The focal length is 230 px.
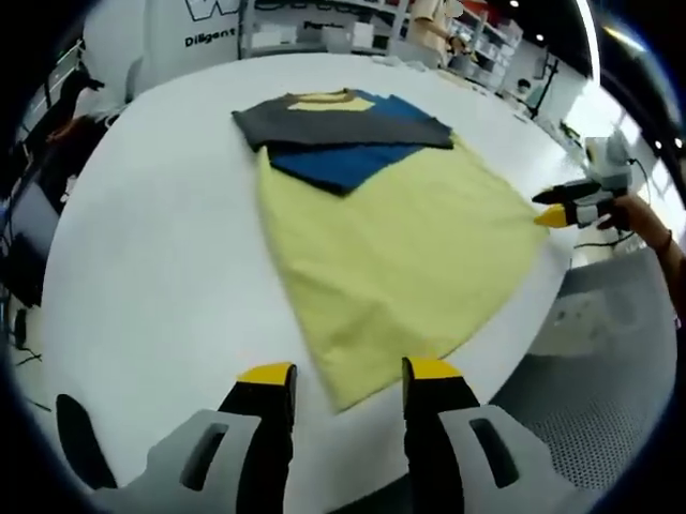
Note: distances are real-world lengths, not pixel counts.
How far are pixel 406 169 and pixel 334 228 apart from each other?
0.411ft

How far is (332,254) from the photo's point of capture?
0.165m

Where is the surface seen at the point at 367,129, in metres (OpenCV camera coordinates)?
(0.026, -0.173, 0.275)

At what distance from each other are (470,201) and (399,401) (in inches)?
8.68

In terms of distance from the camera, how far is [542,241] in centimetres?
22.9

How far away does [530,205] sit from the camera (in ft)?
0.888

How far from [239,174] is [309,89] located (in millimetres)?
308

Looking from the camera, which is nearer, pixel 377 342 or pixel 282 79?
pixel 377 342

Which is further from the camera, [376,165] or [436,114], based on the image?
[436,114]

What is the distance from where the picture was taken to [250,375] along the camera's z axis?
0.087 m

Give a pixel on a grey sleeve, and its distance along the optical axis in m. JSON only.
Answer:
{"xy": [343, 125], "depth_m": 0.270}

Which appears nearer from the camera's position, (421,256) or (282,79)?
(421,256)

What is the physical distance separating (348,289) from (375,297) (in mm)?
19

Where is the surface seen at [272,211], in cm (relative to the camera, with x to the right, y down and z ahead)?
(-6.1, -3.7, 17.5)

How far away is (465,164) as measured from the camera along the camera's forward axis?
0.283 metres

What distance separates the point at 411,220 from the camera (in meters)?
0.198

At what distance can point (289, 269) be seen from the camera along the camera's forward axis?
15.3cm

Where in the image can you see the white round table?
[150, 246]

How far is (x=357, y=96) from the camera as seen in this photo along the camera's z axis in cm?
35.6
